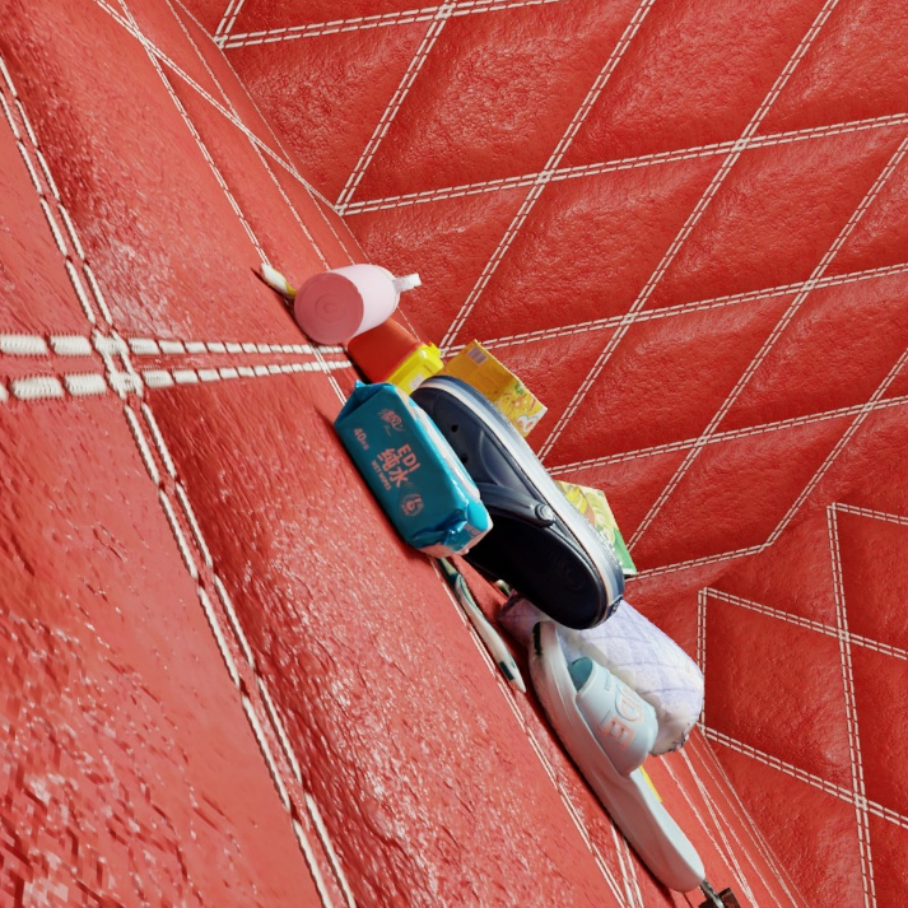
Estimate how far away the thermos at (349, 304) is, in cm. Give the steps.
Edge pixels: (306, 335), (419, 275)
Real size across the line of sight ~ 12.4 cm
Size in pixels = sqrt((419 - 306)**2 + (335 - 275)**2) = 128 px
Focal length ~ 1170 px
Depth = focal length * real size / size in pixels = 1170 * 12.4 / 128 = 113.3 cm
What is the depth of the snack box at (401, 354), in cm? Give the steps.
Edge pixels: (364, 379), (419, 340)
Real size across the line of sight ~ 7.3 cm
Size in pixels = sqrt((419 - 364)**2 + (379 - 340)**2) = 67 px
Depth = focal length * real size / size in pixels = 1170 * 7.3 / 67 = 127.5 cm
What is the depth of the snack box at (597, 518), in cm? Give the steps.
Edge pixels: (564, 481), (636, 575)
Real size across the line of sight ~ 13.2 cm
Size in pixels = sqrt((636 - 564)**2 + (575 - 481)**2) = 118 px
Depth = focal length * real size / size in pixels = 1170 * 13.2 / 118 = 130.9 cm
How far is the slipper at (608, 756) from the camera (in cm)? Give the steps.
Edge pixels: (535, 625), (706, 878)
Real size across the line of sight ~ 24.8 cm
Size in pixels = sqrt((706 - 535)**2 + (878 - 625)**2) = 305 px
Depth = focal length * real size / size in pixels = 1170 * 24.8 / 305 = 95.1 cm
